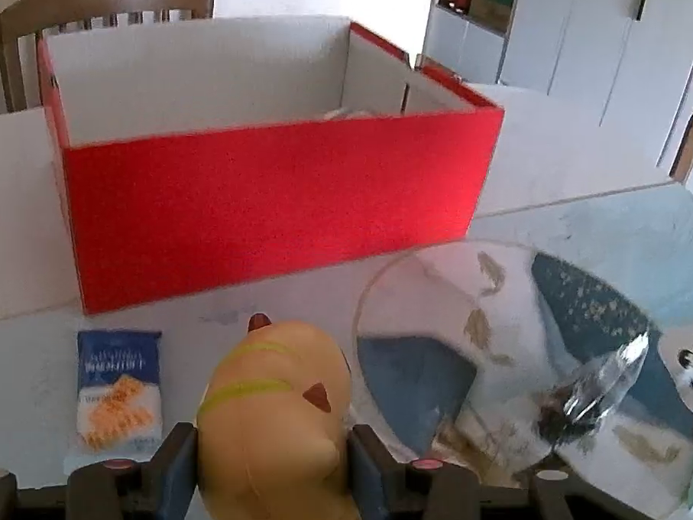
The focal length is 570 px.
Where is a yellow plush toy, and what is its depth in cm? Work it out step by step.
Pixel: (271, 417)
Endpoints: (198, 434), (344, 427)
Span in the image = √((344 - 198)² + (434 - 427)²) = 146 px
Actual span ≈ 3.6 cm
Depth = focal length × actual span / span in the image = 570 × 3.6 / 146 = 14.1 cm
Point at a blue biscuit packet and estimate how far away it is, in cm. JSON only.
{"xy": [118, 362], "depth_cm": 27.8}
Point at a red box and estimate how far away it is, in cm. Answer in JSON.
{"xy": [225, 151], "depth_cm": 28.0}
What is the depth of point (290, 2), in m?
1.182
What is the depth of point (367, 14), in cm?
127.5
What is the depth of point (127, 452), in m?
0.244
